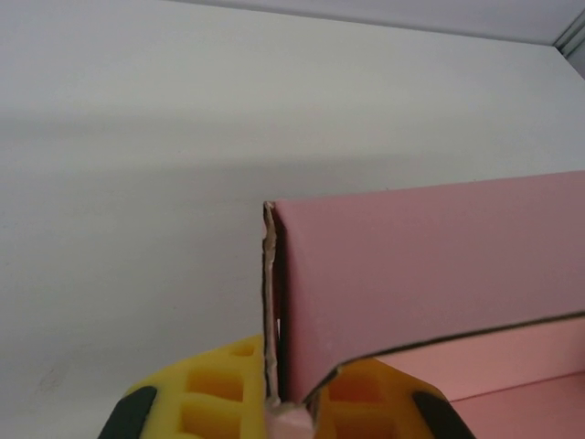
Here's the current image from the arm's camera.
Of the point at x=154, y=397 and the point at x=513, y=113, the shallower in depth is the point at x=154, y=397.
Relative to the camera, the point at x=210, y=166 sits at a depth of 0.296 m.
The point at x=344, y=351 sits 0.068 m from the camera.
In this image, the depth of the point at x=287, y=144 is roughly 0.331 m.
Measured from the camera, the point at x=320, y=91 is 0.383 m away.
